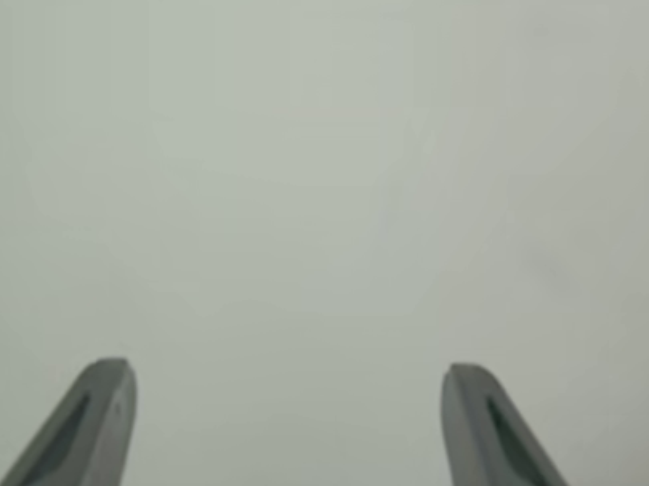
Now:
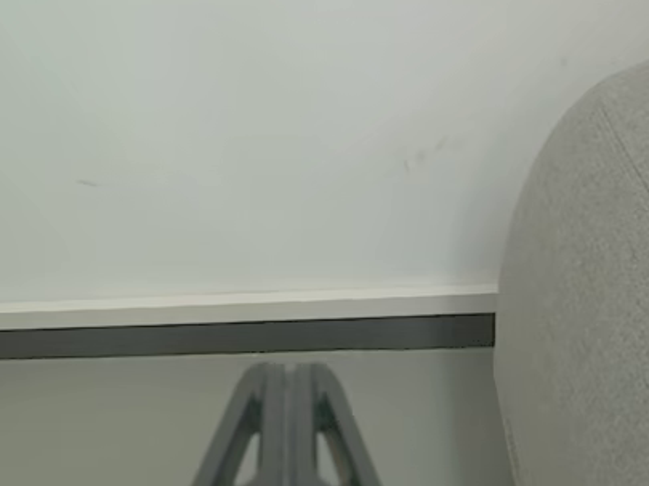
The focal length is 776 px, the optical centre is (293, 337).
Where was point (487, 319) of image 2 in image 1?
out of view
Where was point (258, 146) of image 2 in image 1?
out of view
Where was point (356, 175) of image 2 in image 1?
out of view
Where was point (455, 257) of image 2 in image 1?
out of view
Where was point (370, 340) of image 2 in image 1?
out of view
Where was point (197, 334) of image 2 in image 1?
out of view
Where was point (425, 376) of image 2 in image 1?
out of view
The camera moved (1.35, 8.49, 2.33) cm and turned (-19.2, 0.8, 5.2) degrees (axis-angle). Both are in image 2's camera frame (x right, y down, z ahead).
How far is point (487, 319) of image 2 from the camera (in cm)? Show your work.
In image 1: out of view, so can't triangulate
Depth by eye ~ 73.0 cm
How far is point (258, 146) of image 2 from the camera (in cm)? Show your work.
In image 1: out of view, so can't triangulate
Depth by eye ~ 64.4 cm
